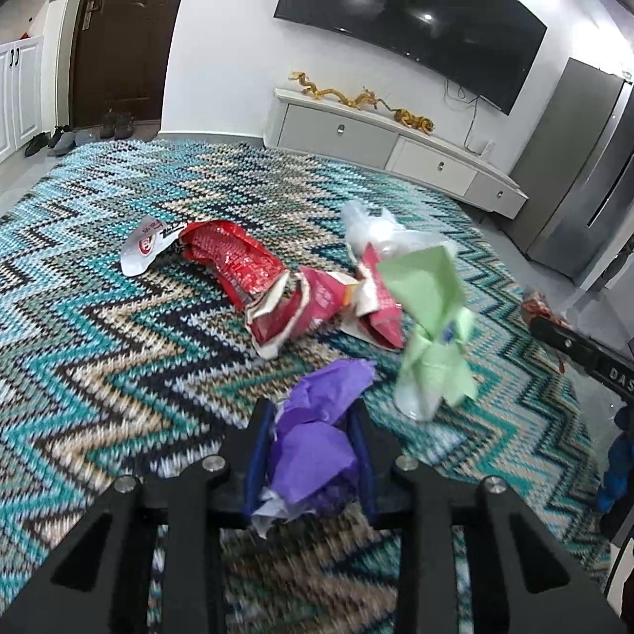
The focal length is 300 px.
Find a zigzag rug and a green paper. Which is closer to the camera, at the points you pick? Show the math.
Zigzag rug: at (69, 375), depth ≈ 11.8 cm
Green paper: at (422, 280), depth ≈ 15.2 cm
Depths: 11.8 < 15.2
Answer: zigzag rug
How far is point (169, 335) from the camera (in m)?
0.150
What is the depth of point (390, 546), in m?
0.110
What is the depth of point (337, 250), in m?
0.238
